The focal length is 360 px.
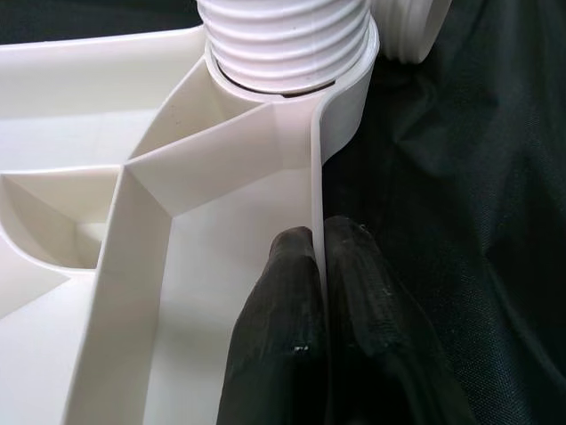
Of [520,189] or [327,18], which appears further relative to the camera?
[520,189]

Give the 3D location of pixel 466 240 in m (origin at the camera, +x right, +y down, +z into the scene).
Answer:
(0.061, 0.009, 0.119)

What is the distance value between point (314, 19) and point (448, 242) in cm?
8.1

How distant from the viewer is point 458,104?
0.14 metres

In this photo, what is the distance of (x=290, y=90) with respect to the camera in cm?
11.3

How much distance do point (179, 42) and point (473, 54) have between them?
12.1 cm

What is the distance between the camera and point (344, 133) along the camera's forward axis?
0.436ft

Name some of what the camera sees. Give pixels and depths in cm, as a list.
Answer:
- adjacent corner socket (285, 39): 9.4 cm

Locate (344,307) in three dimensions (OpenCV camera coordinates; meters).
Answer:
(0.011, 0.016, 0.063)

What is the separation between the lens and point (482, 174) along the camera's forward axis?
126mm

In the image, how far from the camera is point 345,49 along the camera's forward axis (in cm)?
10.3

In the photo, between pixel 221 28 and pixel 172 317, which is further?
pixel 172 317

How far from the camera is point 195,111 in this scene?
0.468 feet

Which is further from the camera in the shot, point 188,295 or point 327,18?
point 188,295

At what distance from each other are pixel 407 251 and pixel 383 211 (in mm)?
17

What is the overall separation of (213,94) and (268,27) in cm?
5.2

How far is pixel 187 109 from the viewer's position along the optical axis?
0.14 metres

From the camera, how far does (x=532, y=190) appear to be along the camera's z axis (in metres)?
0.12
